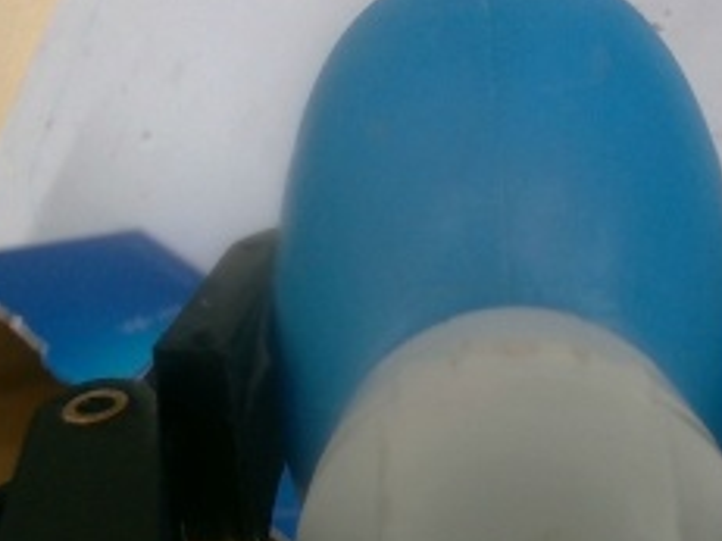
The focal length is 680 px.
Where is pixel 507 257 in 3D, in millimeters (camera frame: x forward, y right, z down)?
(72, 16, -1)

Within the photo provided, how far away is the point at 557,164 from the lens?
0.075m

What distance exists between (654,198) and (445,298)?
2.8 cm

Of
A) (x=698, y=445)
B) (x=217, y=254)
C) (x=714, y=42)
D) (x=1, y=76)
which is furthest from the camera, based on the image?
(x=1, y=76)

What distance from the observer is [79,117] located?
0.441m

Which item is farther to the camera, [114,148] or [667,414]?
[114,148]

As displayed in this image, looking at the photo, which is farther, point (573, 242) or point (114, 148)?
point (114, 148)

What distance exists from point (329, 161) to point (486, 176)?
2.0cm

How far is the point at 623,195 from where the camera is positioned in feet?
0.245

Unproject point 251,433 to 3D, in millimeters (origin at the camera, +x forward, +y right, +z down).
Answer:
(80, -12, 19)

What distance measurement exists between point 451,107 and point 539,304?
27mm

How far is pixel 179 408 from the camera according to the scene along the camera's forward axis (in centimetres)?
7.5

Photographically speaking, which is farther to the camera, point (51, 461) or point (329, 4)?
point (329, 4)

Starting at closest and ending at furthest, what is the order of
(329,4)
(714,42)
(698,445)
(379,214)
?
(698,445) → (379,214) → (714,42) → (329,4)

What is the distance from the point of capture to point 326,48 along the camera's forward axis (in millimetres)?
391

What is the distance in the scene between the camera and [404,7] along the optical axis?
9.4 centimetres

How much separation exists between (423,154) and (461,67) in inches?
0.53

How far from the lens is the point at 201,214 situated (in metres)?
0.430

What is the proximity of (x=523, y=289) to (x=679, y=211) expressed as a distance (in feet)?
0.075

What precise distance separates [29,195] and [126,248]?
99mm

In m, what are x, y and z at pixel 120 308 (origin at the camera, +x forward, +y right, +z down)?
(0.348, -0.118, 0.018)

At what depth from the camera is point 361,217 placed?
80mm

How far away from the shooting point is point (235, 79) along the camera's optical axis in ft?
1.342
